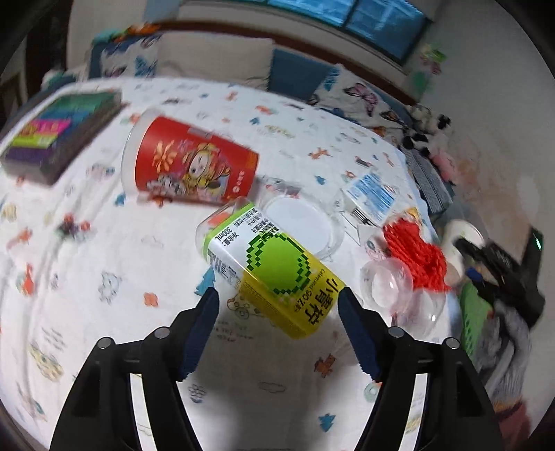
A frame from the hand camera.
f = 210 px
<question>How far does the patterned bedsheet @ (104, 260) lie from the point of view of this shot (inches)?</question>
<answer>5.7 inches or so.</answer>
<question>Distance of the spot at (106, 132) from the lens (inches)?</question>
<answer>It's about 8.8 inches away.</answer>
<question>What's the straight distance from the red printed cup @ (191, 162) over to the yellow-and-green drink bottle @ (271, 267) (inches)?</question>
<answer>About 4.1 inches.</answer>
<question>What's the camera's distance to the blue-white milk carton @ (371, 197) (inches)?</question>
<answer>Approximately 9.4 inches.</answer>
